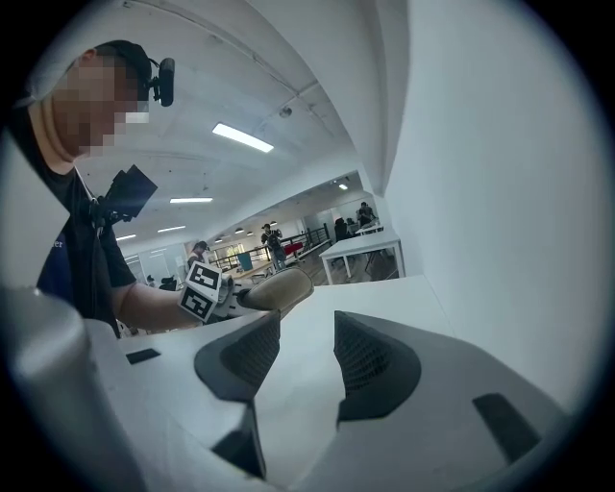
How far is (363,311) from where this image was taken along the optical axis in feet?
1.716

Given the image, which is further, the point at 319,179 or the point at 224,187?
the point at 224,187

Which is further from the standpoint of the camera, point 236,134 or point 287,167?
point 287,167

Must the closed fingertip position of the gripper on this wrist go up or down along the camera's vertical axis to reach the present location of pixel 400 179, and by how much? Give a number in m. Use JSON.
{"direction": "up", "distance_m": 0.385}

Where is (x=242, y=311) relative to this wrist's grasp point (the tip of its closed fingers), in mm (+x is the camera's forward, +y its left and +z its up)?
(152, 119, -82)

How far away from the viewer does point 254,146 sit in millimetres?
2321

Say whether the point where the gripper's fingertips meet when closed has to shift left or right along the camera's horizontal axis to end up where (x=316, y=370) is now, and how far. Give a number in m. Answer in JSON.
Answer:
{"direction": "right", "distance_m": 0.035}

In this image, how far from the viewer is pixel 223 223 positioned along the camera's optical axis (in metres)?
5.147

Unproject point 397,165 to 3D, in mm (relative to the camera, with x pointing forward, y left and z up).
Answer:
(592, -444, 380)

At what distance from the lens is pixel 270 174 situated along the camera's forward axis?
411.2 centimetres

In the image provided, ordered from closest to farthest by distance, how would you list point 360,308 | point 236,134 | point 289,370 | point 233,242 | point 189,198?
point 289,370 → point 360,308 → point 236,134 → point 189,198 → point 233,242

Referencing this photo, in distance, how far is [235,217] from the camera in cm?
507.4

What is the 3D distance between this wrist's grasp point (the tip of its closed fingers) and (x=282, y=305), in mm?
213

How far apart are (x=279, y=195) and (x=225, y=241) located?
9.204 ft

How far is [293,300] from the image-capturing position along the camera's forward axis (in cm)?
30.8

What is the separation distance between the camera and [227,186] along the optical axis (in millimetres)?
4549

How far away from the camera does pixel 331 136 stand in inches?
122.10

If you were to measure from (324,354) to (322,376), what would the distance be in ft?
0.256

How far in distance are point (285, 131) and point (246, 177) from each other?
7.709 feet

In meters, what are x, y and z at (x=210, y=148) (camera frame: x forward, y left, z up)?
(2.550, 2.123, 2.118)

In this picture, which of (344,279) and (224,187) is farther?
(224,187)

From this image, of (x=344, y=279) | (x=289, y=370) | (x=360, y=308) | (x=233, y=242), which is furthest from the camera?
(x=233, y=242)

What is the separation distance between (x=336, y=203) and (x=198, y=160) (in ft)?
14.449

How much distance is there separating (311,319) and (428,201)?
60.3 centimetres

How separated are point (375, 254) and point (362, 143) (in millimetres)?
3471

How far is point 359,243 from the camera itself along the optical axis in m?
1.968

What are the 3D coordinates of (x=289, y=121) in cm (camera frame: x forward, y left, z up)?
(240.3, 33.3, 244.9)
